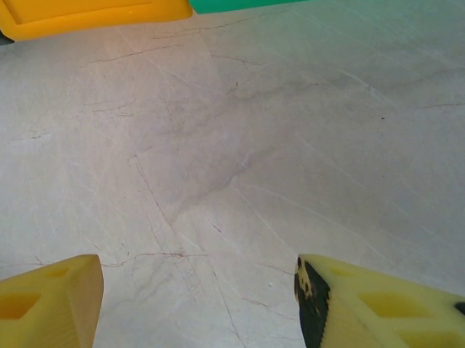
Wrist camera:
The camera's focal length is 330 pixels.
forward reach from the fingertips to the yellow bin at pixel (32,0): 13 cm.
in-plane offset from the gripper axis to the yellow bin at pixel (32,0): 9 cm left, 7 cm up.
